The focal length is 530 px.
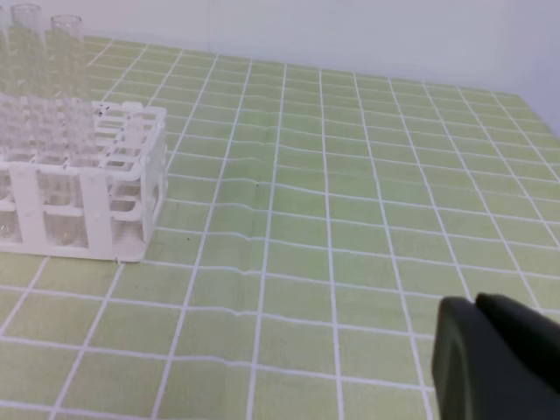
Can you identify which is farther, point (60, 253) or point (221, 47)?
point (221, 47)

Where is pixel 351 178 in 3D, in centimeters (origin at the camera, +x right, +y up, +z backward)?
(8.8, 5.1, -58.0)

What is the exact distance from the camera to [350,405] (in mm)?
333

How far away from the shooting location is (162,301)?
0.386 meters

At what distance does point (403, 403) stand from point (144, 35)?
0.725m

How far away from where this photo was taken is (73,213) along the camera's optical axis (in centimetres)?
39.1

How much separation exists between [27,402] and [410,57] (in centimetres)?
77.4

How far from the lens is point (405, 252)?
47.8 cm

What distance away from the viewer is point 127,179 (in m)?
0.379

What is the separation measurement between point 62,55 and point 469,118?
0.592 metres

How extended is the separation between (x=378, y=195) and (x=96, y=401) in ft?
1.156

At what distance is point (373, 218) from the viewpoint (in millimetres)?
518

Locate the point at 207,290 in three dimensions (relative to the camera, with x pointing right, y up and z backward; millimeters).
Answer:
(-48, -49, -402)

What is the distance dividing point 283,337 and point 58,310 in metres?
0.155

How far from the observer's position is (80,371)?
0.328 meters

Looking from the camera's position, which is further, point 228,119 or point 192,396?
point 228,119

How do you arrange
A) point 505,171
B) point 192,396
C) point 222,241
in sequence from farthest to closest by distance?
1. point 505,171
2. point 222,241
3. point 192,396

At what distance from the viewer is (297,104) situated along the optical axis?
0.738 meters

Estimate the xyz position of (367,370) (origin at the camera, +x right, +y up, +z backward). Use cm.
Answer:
(6.5, -9.7, -35.8)

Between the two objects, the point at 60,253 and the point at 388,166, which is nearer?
the point at 60,253

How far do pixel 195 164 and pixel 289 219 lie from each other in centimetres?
12.9

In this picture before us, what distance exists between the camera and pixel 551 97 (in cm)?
89.8

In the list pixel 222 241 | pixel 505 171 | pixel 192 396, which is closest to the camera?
pixel 192 396
